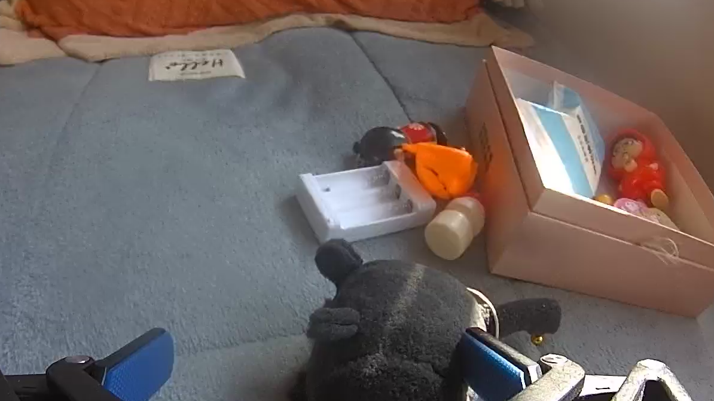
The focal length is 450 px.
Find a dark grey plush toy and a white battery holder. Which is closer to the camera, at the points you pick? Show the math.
Dark grey plush toy: pixel (388, 356), depth ≈ 12.0 cm
White battery holder: pixel (365, 201), depth ≈ 27.3 cm
Depths: 12.0 < 27.3
Answer: dark grey plush toy
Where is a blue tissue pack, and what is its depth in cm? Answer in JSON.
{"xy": [568, 141], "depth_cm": 27.5}
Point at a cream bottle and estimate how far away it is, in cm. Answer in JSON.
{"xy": [452, 223], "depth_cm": 24.8}
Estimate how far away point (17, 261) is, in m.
0.206
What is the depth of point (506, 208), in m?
0.246
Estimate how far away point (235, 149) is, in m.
0.306
